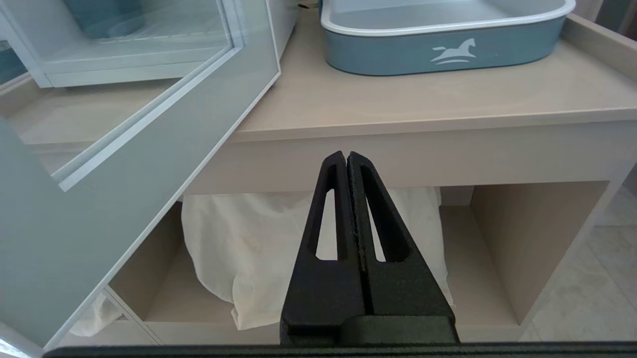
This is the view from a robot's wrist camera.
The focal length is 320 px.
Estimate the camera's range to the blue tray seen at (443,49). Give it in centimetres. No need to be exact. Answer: approximately 41 centimetres
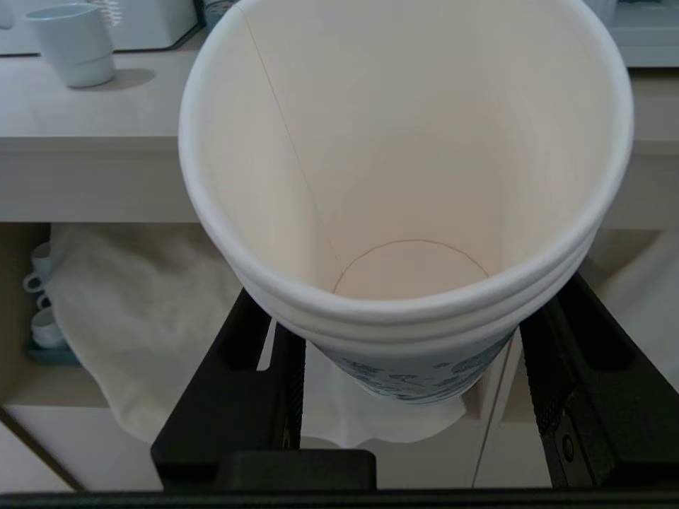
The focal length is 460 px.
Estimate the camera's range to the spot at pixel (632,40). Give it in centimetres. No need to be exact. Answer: approximately 45 centimetres
